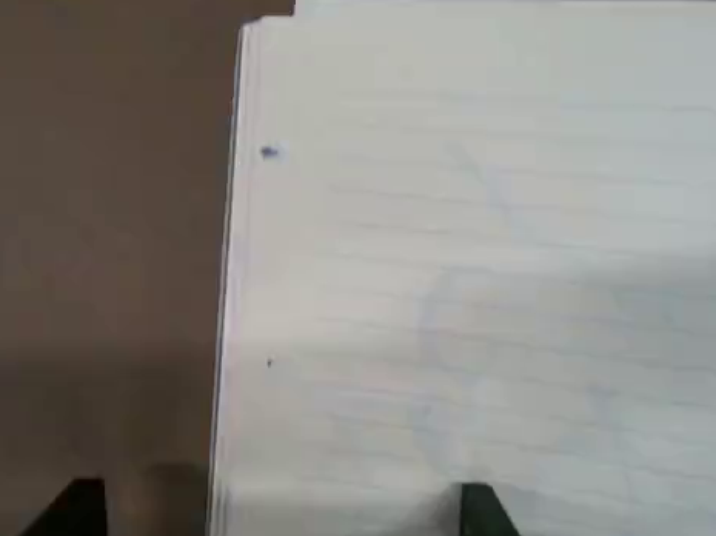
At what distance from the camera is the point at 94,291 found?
153 mm

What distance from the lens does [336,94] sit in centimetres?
14.9

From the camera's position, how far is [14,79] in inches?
6.20

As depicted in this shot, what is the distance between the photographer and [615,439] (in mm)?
141

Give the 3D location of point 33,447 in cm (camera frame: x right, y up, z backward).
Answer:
(-8.8, -4.9, -15.3)

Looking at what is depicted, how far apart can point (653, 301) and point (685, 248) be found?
0.014 m

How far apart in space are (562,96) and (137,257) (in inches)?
4.40

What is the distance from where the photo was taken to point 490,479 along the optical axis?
0.143 meters

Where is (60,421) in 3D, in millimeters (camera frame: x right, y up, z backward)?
(-80, -41, -153)

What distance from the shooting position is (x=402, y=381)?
0.145 meters

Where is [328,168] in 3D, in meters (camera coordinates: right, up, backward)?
(-0.007, 0.024, -0.148)

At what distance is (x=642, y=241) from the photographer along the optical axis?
0.142 m

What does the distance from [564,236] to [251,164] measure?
7.7 centimetres

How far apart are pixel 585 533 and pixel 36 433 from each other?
14.2 cm

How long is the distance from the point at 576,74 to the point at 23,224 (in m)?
0.145

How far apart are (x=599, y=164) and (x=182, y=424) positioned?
12.0cm

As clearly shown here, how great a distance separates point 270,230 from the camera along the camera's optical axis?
0.149 metres

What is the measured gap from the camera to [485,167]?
0.477 feet
